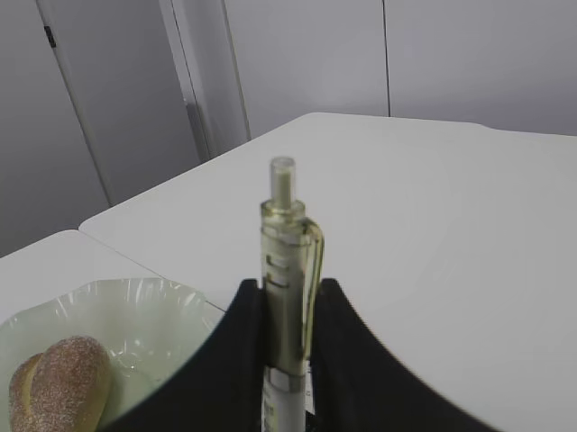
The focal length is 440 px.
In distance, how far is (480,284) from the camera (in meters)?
0.43

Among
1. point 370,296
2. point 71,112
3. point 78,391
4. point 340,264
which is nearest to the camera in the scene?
point 78,391

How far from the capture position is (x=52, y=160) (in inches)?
41.22

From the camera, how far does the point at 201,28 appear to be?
128.6cm

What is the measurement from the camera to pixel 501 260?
17.85 inches

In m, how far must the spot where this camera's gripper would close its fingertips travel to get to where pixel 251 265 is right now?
0.41

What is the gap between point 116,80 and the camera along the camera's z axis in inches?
45.70

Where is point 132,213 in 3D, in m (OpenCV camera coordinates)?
(-0.260, 0.025, 0.729)

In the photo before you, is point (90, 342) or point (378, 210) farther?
point (378, 210)

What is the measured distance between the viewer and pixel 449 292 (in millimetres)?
424

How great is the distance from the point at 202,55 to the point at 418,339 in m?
1.17

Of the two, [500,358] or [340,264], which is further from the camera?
[340,264]

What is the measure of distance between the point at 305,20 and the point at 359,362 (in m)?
1.04

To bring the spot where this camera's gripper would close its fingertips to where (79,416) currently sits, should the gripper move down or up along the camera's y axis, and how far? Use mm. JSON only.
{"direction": "down", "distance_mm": 126}

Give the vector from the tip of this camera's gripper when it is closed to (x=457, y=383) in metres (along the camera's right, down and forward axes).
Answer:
(0.126, 0.113, 0.211)

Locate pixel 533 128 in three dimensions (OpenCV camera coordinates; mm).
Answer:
(434, -126, 796)

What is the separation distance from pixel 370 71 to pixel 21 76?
75.8cm

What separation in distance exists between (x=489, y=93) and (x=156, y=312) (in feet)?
2.31

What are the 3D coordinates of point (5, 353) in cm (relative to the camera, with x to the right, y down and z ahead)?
(-24.4, 13.3, 38.2)

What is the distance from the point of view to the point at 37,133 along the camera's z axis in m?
1.01

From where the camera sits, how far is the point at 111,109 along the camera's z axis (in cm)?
115.0

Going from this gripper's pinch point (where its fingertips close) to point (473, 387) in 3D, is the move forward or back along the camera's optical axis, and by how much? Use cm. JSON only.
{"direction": "forward", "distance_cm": 20.7}

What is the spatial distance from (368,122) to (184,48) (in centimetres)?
73.2

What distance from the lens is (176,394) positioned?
0.07 metres

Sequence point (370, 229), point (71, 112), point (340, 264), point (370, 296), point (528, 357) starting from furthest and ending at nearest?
point (71, 112), point (370, 229), point (340, 264), point (370, 296), point (528, 357)

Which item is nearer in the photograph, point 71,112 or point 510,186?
point 510,186

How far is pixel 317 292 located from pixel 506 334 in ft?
1.06
